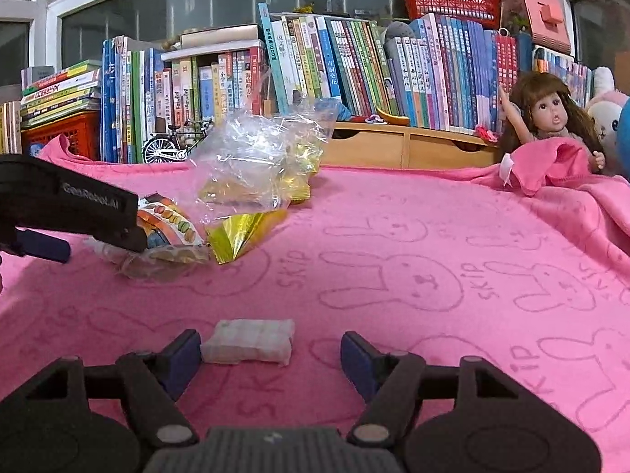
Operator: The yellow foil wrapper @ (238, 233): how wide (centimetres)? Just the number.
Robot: 2.7
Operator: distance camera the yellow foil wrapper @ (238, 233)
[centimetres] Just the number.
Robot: 25.8
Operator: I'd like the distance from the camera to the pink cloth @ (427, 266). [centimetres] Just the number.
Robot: 23.9
